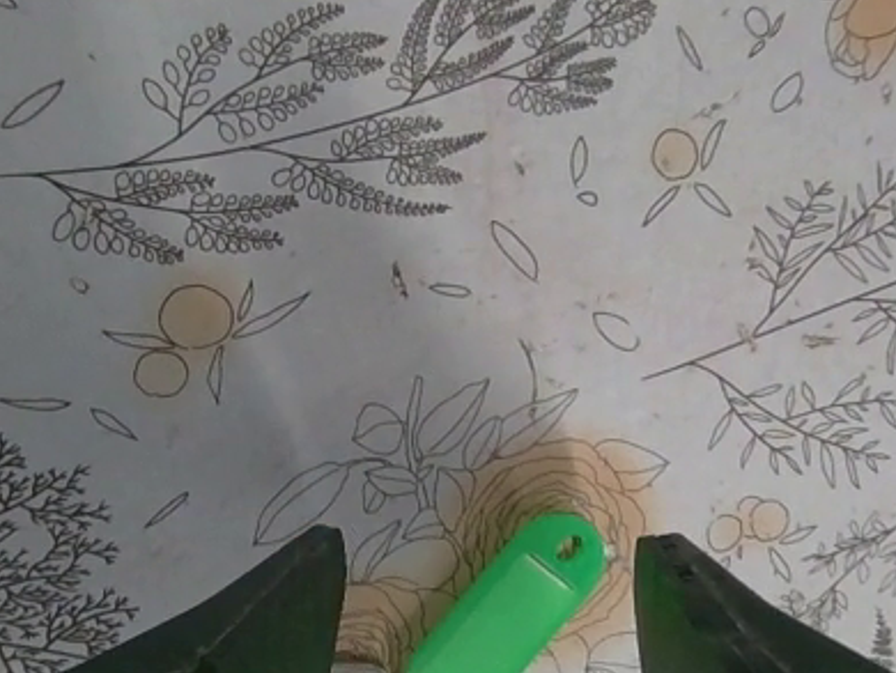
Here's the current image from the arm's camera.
How far would the fingers have to move in a straight line to touch the green key? Use mm. Roughly 24 mm.
